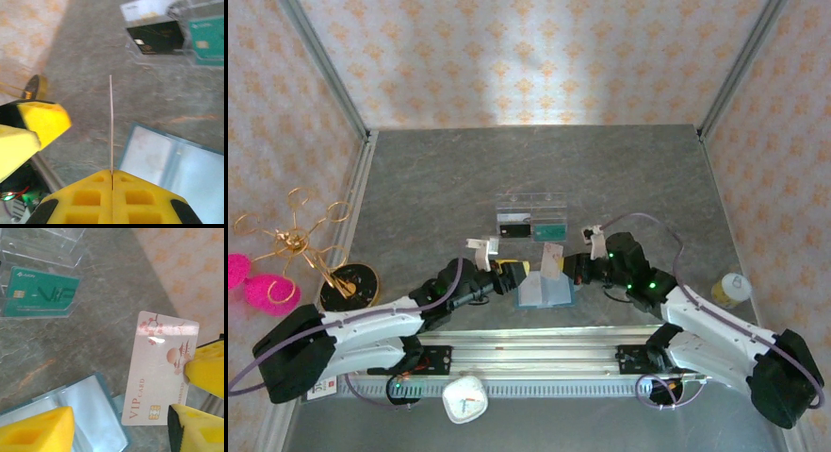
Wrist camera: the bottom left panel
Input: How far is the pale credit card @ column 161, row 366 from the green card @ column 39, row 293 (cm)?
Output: 16.1 centimetres
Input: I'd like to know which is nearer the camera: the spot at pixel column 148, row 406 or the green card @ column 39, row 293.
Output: The spot at pixel column 148, row 406
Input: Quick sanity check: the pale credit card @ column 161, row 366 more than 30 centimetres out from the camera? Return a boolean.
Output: False
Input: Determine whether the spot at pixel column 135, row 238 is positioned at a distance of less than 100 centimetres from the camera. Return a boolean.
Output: True
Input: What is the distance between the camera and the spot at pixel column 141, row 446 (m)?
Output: 0.274 metres
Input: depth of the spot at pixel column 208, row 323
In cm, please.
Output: 65.5 centimetres
